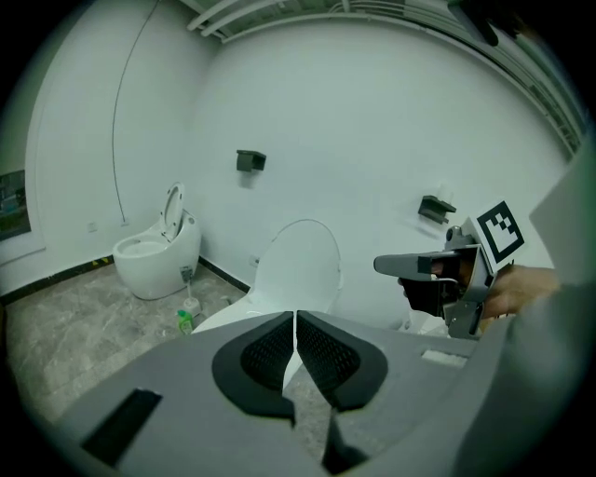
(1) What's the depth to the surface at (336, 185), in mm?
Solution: 765
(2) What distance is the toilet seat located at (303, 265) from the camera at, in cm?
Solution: 57.5
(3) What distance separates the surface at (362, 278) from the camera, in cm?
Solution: 82.9
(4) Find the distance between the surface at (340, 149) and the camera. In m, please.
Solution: 0.708
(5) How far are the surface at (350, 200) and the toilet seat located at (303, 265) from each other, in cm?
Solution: 46.6
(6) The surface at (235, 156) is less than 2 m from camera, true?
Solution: Yes
